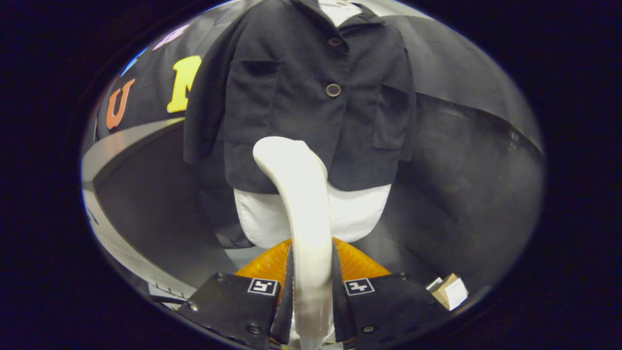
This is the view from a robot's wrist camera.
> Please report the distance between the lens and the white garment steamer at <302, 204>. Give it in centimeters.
11cm
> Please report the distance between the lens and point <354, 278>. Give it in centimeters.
7cm
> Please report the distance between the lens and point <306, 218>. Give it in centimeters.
11cm
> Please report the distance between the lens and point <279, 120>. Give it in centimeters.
17cm
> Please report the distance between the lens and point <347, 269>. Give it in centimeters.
8cm
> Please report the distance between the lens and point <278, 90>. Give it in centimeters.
16cm
